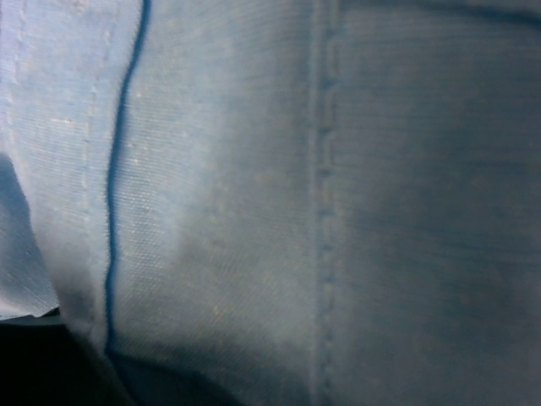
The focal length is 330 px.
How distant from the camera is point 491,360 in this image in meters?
0.030

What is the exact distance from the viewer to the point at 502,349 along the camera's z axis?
0.100ft

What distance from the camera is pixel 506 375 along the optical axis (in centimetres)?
3.0

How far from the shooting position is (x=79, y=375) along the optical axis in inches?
1.15

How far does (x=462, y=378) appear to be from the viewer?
30 millimetres

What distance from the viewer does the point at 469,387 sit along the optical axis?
0.029 m
